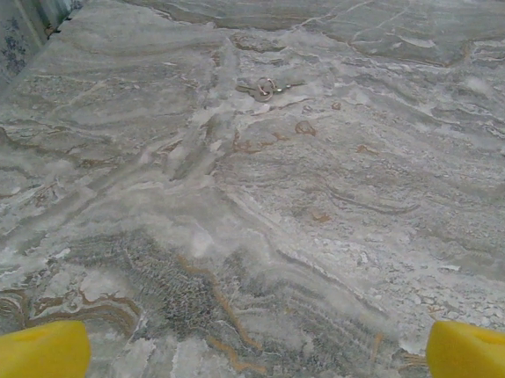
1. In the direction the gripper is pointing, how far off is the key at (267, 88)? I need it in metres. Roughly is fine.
Moving straight along its axis, the tool tip reaches the level of the key at (267, 88) after 0.21 m.
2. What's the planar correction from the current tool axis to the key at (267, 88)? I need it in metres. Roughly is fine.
The in-plane displacement from the gripper axis to the key at (267, 88) amounts to 0.01 m to the right and 0.04 m up.
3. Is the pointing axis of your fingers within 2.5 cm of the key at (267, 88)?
no
